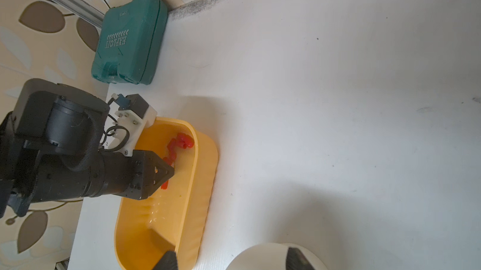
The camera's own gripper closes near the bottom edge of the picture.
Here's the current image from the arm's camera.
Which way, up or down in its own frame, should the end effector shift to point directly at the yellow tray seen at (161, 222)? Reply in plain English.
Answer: To aim directly at the yellow tray seen at (161, 222), the end effector must shift, in its own frame, down.
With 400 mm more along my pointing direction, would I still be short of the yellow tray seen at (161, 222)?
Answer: No.
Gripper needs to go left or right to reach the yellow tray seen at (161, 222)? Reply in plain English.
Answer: Relative to the end effector, the yellow tray seen at (161, 222) falls on the left.
